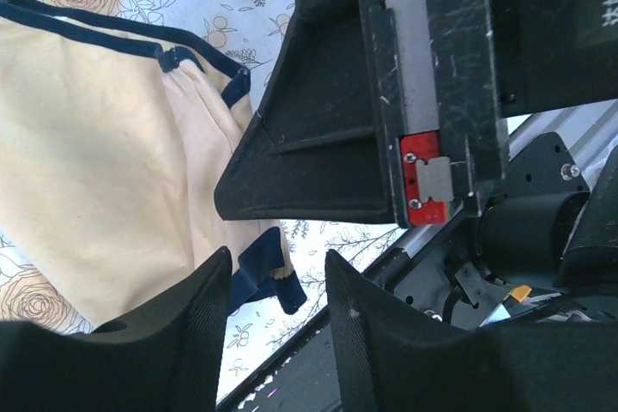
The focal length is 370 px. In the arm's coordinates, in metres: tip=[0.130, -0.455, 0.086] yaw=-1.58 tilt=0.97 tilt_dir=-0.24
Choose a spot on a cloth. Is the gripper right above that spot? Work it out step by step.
Cloth: pixel (29, 119)
Going straight down, the gripper lands at: (279, 256)
Gap right in the image ≈ -0.113 m
Gap up in the image ≈ 0.068 m
Image right, in the arm's axes = (cos(yaw), sin(yaw)) = (cos(-1.58), sin(-1.58)) = (-0.009, -1.000)
Image up, in the arm's axes = (-sin(yaw), cos(yaw)) = (1.000, -0.009)
Move = gap right × image right + gap up × image up = -0.113 × (-0.009, -1.000) + 0.068 × (1.000, -0.009) = (0.069, 0.112) m
Target = tip + move = (0.130, -0.455) + (0.069, 0.112) = (0.199, -0.343) m
Distance to move = √(0.069² + 0.112²) = 0.132 m
Lined up (within 0.02 m)? 0.132 ≥ 0.02, so no
